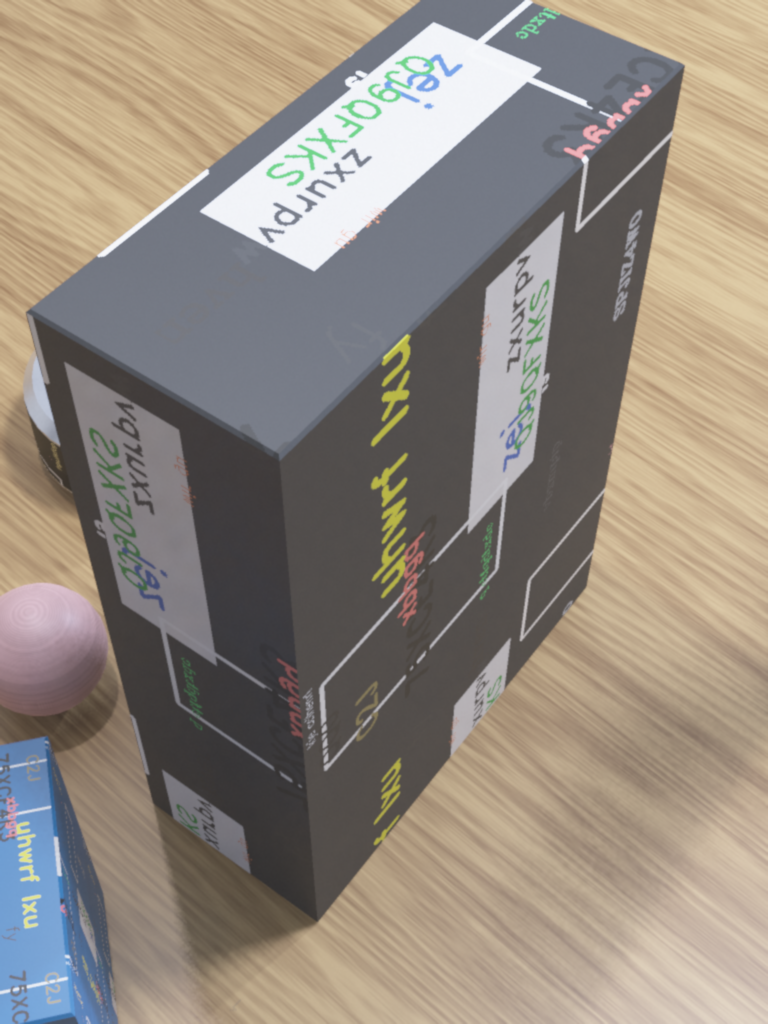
<question>the box @ (360, 419) further than 10cm from cam
Answer yes or no.</question>
<answer>Yes.</answer>
<question>Tell me the distance from the viewpoint to the ball @ (49, 649). [centimetres] A rough figure will do. Leave out the unit.</question>
<answer>46</answer>
<question>Which is farther away in this picture, the spot at pixel (445, 50) or the spot at pixel (97, 894)?</question>
<answer>spot at pixel (97, 894)</answer>
<question>Depth estimate for the spot at pixel (214, 661), please. [centimetres] A rough figure will do. Leave out the unit.</question>
<answer>36</answer>
<question>Please tell me the depth of the spot at pixel (337, 798) as seen from the camera. [centimetres] A rough figure will do. Leave out the unit.</question>
<answer>40</answer>
<question>Work out how far the spot at pixel (62, 990) is from the camera's viewpoint. [centimetres] A rough figure will do. Leave out the unit.</question>
<answer>33</answer>
<question>How far away does the spot at pixel (330, 167) sit from the point where this was shot? [centimetres] A rough figure will do. Leave out the unit.</question>
<answer>33</answer>
